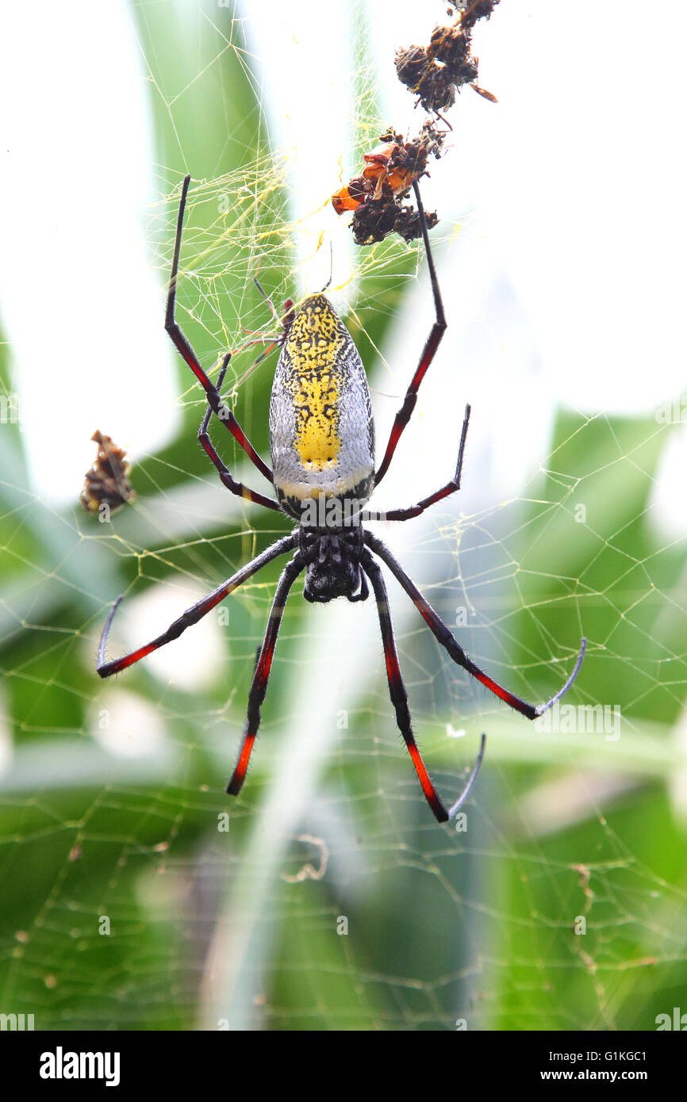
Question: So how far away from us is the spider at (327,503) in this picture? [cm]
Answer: Roughly 8.9 cm

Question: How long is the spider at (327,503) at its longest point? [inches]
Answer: Roughly 2.8 in

